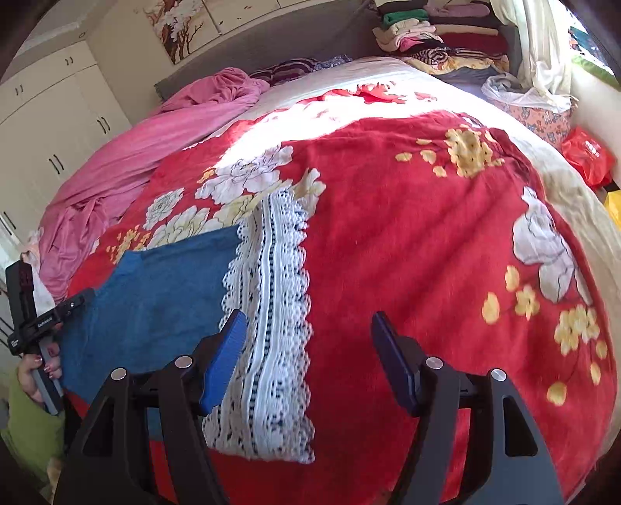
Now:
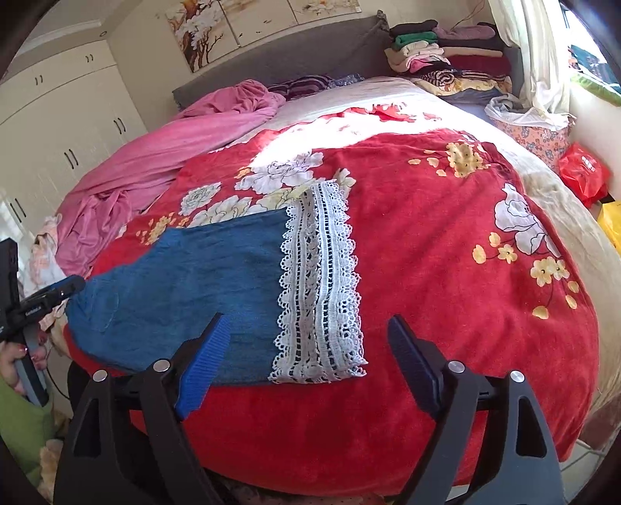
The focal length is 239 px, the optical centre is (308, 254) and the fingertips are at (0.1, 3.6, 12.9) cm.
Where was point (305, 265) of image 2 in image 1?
[246, 309]
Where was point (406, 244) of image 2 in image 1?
[386, 293]
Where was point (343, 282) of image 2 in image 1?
[283, 345]
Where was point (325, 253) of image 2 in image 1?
[265, 296]
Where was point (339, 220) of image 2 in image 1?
[287, 244]
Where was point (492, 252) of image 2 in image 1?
[507, 301]
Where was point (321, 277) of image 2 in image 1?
[257, 334]
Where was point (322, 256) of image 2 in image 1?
[261, 301]
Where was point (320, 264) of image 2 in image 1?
[258, 314]
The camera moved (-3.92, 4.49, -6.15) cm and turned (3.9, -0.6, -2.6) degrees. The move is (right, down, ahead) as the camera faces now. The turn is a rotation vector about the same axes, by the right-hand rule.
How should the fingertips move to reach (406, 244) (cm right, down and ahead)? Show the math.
In image 1: (386, 293)
Lens distortion: small
With the camera's turn undone = (386, 293) rotated by (-3.9, 0.6, 2.6) degrees = (388, 314)
Shift in y = 314 - 244 = 70 px
Pixels from centre = 314 - 254 = 60 px
Depth = (focal length * move down - pixels from centre * move ahead) / shift = (239 * 4.49 - 60 * (-6.15)) / 70 = (1073.11 - (-369)) / 70 = 1442.11 / 70 = 20.6 cm
Right of the camera ≈ 9.0 cm
Down from the camera ≈ -1.0 cm
From the fingertips = (right, down, depth) - fingertips = (9.0, -1.0, 20.6) - (0.1, 3.6, 12.9) = (8.9, -4.6, 7.7) cm
Between the fingers? no
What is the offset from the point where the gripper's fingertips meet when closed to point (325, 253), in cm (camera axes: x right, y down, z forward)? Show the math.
In image 1: (265, 296)
Lens distortion: small
With the camera's turn undone = (265, 296) rotated by (-3.9, 0.6, 2.6) degrees = (265, 311)
Shift in x = 265 - 325 = -60 px
Pixels from centre = 265 - 308 = -43 px
Depth = (focal length * move right - pixels from centre * move ahead) / shift = (239 * (-3.92) - (-43) * (-6.15)) / (-60) = (-936.88 - 264.45) / (-60) = -1201.33 / (-60) = 20.0 cm
Right of the camera = (x - centre x) * depth / focal length = (325 - 308) * 20.0 / 239 = 1.4 cm
Down from the camera = (y - centre y) * depth / focal length = (253 - 254) * 20.0 / 239 = -0.1 cm
From the fingertips = (right, down, depth) - fingertips = (1.4, -0.1, 20.0) - (0.1, 3.6, 12.9) = (1.3, -3.7, 7.1) cm
Between the fingers? no
